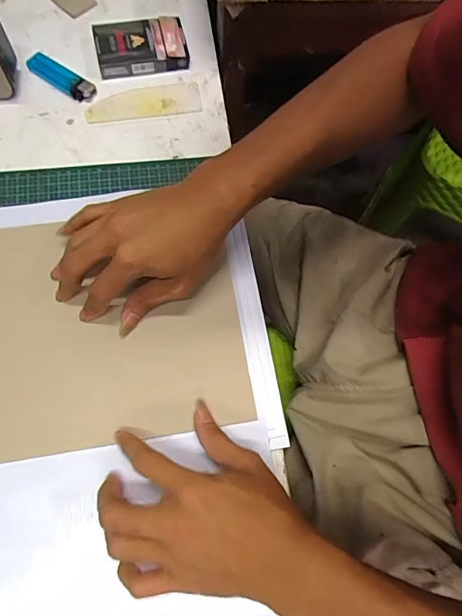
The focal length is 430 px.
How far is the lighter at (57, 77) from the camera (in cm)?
46.3
